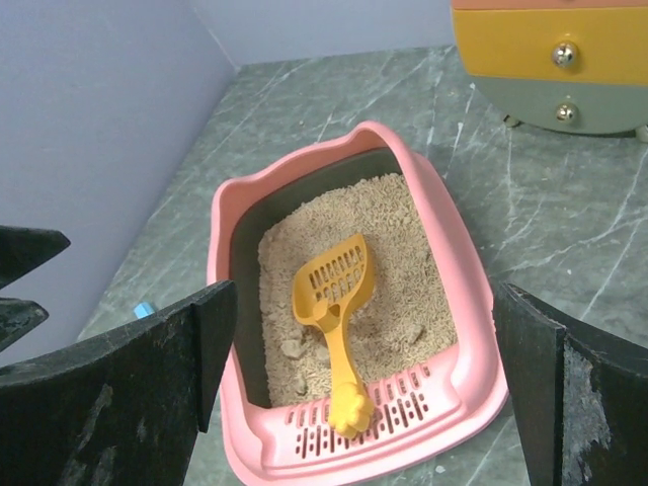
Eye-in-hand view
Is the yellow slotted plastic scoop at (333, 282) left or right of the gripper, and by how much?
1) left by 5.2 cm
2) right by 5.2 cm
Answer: 1) left by 5.2 cm
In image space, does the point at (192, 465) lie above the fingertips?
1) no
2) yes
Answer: 1) no
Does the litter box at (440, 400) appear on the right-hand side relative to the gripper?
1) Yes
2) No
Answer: 1) Yes
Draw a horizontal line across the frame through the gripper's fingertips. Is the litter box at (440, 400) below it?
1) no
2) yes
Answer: 2) yes
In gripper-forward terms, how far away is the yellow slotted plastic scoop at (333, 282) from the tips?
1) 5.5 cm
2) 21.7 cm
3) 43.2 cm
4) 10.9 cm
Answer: 2) 21.7 cm
